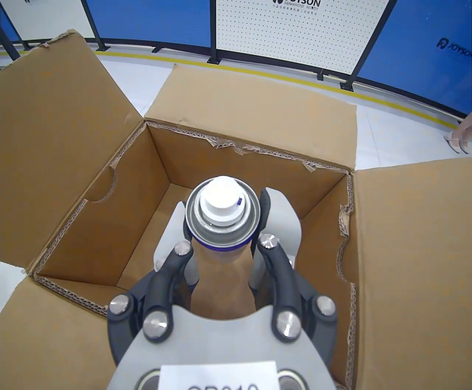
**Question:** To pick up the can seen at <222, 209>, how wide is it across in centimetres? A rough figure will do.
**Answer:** 4 cm

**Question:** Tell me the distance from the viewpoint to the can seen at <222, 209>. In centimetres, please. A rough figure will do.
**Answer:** 8 cm

